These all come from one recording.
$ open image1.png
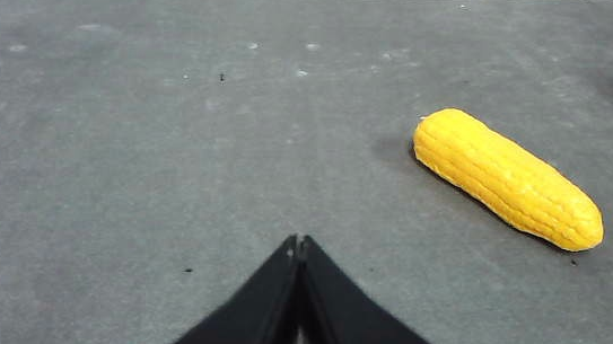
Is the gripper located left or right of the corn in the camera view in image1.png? Left.
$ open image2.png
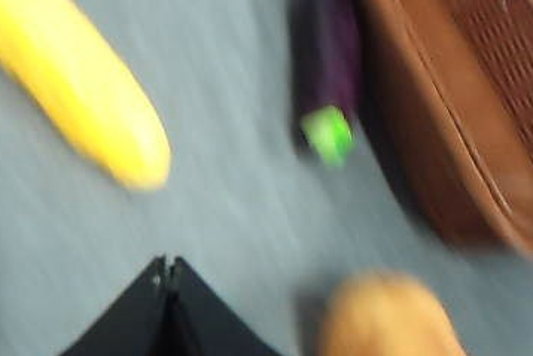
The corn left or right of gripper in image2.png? Left.
